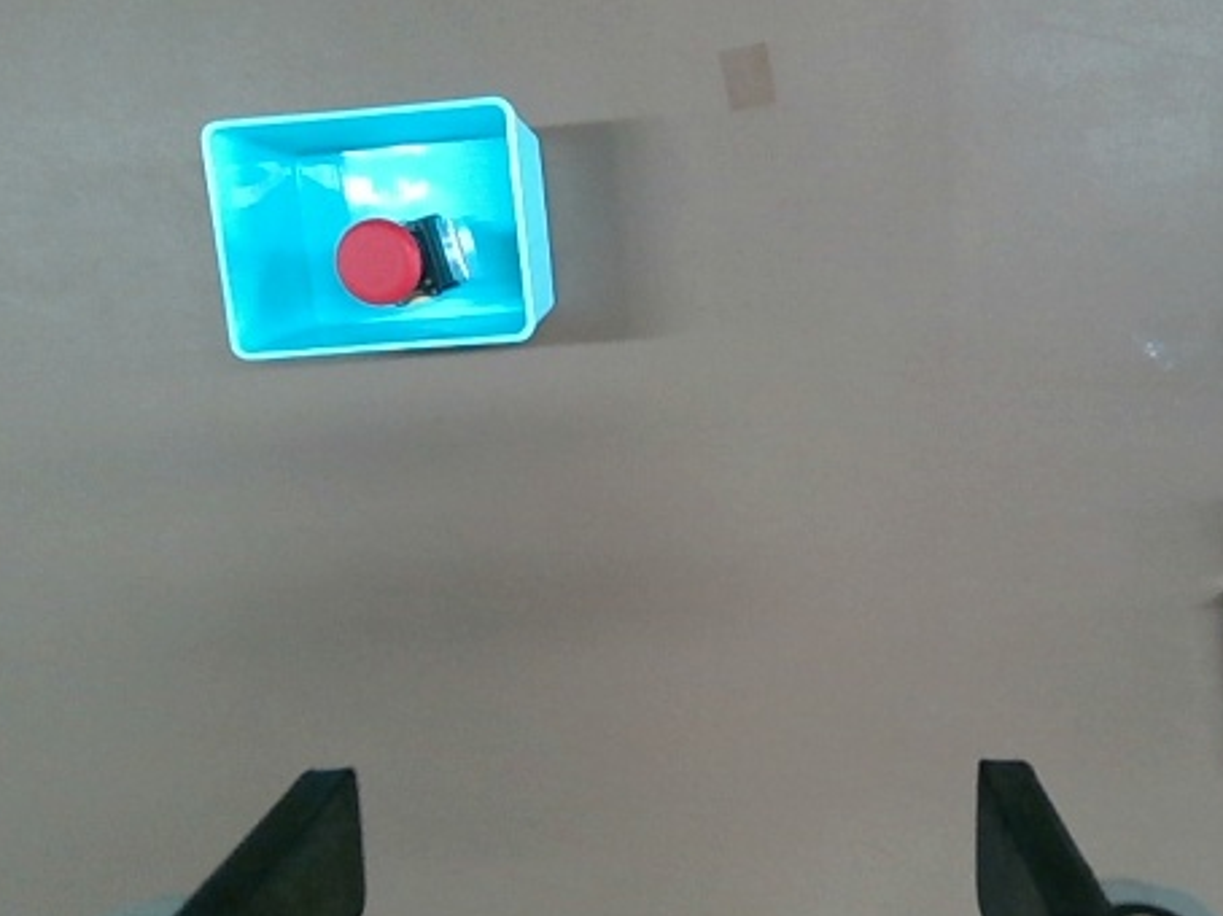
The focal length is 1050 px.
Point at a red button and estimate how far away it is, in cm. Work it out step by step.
Position in the image: (375, 249)
Edges: (379, 219), (379, 303)
Apparent span = 303 − 219 = 84 px
Actual span ≈ 3.7 cm
Depth = focal length × actual span / apparent span = 1050 × 3.7 / 84 = 46.2 cm
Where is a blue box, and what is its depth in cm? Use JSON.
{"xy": [292, 179], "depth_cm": 53.5}
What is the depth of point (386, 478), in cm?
56.2
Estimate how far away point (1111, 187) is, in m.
0.517
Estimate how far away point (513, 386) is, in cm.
55.0
